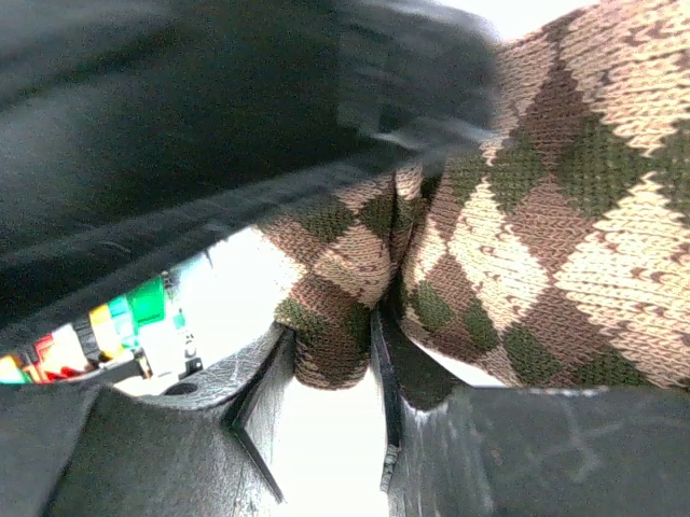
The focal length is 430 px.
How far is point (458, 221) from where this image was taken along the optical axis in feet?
0.318

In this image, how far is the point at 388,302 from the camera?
0.133 meters

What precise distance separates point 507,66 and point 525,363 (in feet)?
0.199

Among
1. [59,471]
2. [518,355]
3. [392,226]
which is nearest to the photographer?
[59,471]

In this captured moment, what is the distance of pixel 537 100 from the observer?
0.075 metres

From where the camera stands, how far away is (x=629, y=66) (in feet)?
0.198

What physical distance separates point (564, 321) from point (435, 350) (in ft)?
0.139

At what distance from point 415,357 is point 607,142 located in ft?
0.189

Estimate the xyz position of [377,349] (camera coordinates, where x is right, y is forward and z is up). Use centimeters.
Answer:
(0.6, 10.2, -2.2)

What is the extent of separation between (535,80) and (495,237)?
0.031 meters

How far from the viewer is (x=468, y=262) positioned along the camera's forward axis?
0.098 metres

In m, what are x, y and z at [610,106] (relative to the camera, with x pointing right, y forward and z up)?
(0.039, 0.064, 0.023)

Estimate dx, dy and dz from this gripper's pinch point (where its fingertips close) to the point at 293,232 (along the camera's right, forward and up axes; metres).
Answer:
(-0.010, -0.039, 0.025)

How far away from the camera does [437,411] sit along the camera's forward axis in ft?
0.106

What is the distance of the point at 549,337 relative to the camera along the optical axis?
85mm

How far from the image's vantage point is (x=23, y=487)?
0.097ft

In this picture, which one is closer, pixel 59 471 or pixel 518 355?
pixel 59 471

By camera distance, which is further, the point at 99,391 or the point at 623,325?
the point at 623,325

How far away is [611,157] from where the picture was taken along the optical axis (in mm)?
66

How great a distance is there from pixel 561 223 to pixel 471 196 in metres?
0.021

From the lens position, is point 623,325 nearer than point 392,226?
Yes

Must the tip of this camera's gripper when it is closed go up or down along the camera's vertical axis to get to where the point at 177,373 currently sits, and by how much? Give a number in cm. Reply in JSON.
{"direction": "down", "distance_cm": 24.3}

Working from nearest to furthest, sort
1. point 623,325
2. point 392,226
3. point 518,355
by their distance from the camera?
1. point 623,325
2. point 518,355
3. point 392,226

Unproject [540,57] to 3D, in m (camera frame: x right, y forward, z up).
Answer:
(0.032, 0.073, 0.034)

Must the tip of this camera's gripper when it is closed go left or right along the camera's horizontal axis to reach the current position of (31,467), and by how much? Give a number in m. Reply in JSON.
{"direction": "left", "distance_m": 0.018}

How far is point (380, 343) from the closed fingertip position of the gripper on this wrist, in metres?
0.045

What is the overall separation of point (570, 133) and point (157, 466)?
7.4cm
